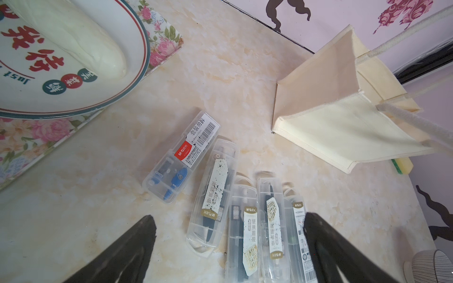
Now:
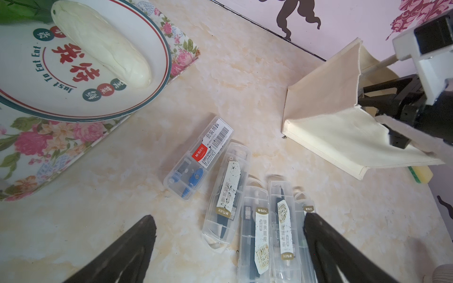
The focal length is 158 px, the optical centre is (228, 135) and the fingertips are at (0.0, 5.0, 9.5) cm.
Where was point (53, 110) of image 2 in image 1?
[4, 105]
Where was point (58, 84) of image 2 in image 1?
[10, 73]
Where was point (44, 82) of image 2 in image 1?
out of view
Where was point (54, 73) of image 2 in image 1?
[5, 61]
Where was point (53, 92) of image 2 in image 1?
[4, 84]
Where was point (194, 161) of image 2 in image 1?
[177, 160]
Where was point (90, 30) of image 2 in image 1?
[46, 9]
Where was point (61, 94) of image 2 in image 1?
[15, 86]
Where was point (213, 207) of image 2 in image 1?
[198, 209]
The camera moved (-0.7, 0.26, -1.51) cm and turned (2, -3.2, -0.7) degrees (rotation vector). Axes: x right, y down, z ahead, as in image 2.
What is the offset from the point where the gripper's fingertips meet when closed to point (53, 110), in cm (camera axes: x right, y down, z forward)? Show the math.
Match in image 1: (4, 105)
Lens distortion: small
Without the rotation = (4, 105) rotated by (-2, 3.2, 0.7) degrees = (30, 110)
Disparity in x = 30 - 53 = -23 px
Pixels from centre = 30 - 228 = -198 px
Depth = (focal length * move right - pixels from centre * move ahead) / disparity = (158 * (-0.7) - (-198) * (-1.51)) / (-23) = (-110.6 - 298.98) / (-23) = -409.58 / (-23) = 17.8 cm
Right of the camera = (x - centre x) * depth / focal length = (53 - 228) * 17.8 / 158 = -19.7 cm
Down from the camera = (y - centre y) * depth / focal length = (110 - 135) * 17.8 / 158 = -2.8 cm
From the fingertips = (right, down, depth) - fingertips = (-19.7, -2.8, 17.8) - (0.0, 5.0, 9.5) = (-19.7, -7.8, 8.3) cm
Between the fingers? no
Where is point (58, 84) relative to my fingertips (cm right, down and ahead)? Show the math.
Match in image 1: (10, 73)
Lens distortion: small
Without the rotation = (10, 73) rotated by (-2, 3.2, 0.7) degrees = (37, 81)
Disparity in x = 37 - 58 = -21 px
Pixels from centre = 37 - 228 = -191 px
Depth = (focal length * move right - pixels from centre * move ahead) / disparity = (158 * (-0.7) - (-191) * (-1.51)) / (-21) = (-110.6 - 288.41) / (-21) = -399.01 / (-21) = 19.0 cm
Right of the camera ~ -20.4 cm
Down from the camera ~ -5.8 cm
From the fingertips = (right, down, depth) - fingertips = (-20.4, -5.8, 19.0) - (0.0, 5.0, 9.5) = (-20.4, -10.8, 9.5) cm
Between the fingers? no
